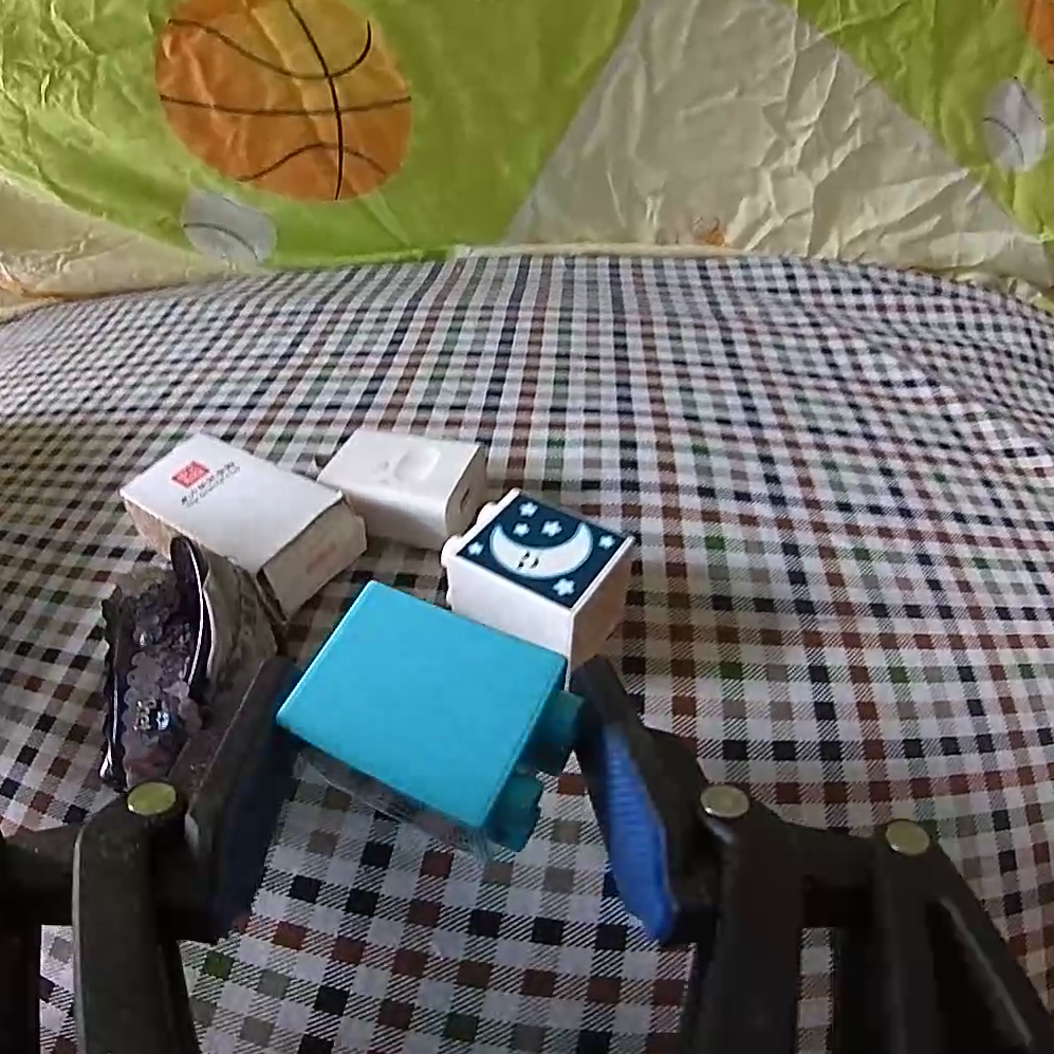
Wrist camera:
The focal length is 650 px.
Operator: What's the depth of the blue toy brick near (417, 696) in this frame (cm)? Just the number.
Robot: 9.8
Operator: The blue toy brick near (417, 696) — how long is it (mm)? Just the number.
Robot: 43
